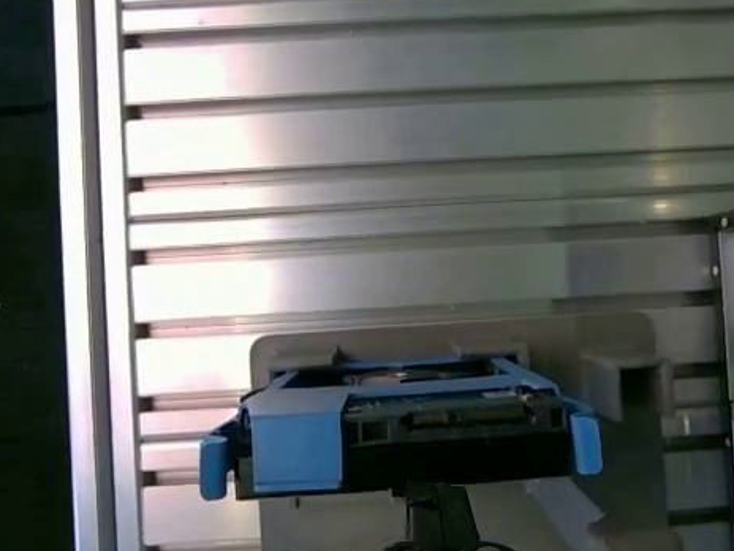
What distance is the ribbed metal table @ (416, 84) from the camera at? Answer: Relative to the camera, the ribbed metal table @ (416, 84) sits at a depth of 343 millimeters.
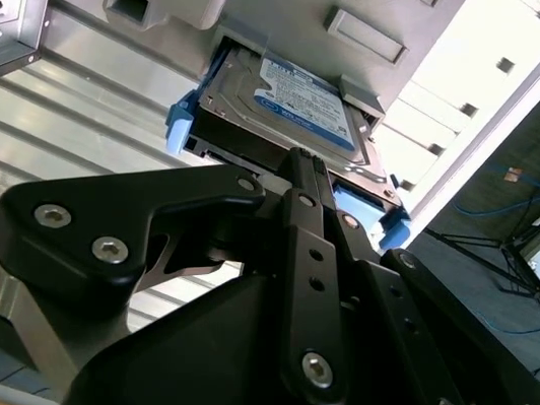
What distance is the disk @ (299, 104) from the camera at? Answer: Relative to the camera, the disk @ (299, 104) sits at a depth of 221 millimeters.
